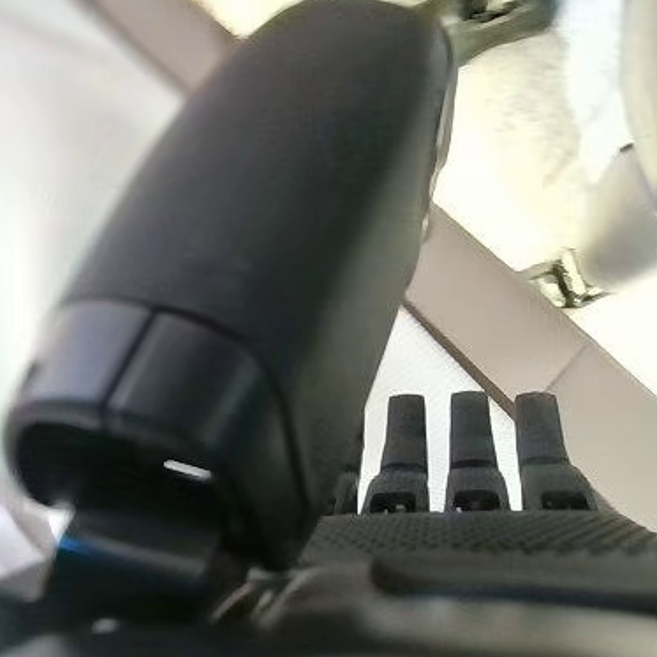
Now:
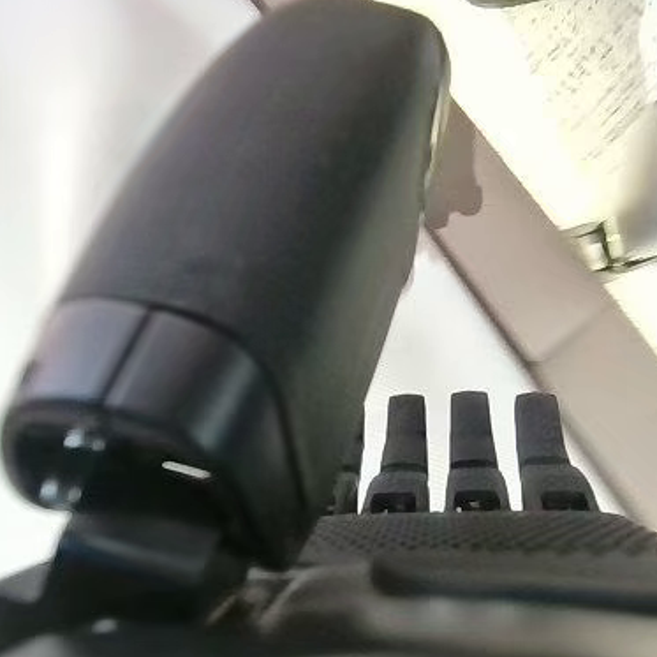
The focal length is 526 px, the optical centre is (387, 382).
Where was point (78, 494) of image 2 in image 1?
on the gripper
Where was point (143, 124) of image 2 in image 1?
[79, 229]
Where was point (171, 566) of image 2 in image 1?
on the gripper
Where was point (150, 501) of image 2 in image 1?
on the gripper
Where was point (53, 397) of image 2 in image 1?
on the gripper
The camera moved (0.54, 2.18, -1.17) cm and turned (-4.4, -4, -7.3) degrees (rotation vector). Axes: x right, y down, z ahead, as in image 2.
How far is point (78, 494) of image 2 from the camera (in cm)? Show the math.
Match in image 1: it moves with the camera, so can't triangulate
Depth ~ 5.2 cm
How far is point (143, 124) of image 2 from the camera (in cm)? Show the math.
Match in image 1: (79, 229)
Lens distortion: small
Without the rotation = (79, 229) rotated by (4.4, 4, 7.3) degrees = (143, 155)
Disparity in y = 155 - 124 = 31 px
Pixels from centre = 155 - 382 = -227 px
Depth = (focal length * move down - pixels from centre * move ahead) / disparity = (526 * 2.18 - (-227) * (-1.17)) / 31 = (1146.68 - 265.59) / 31 = 881.09 / 31 = 28.4 cm
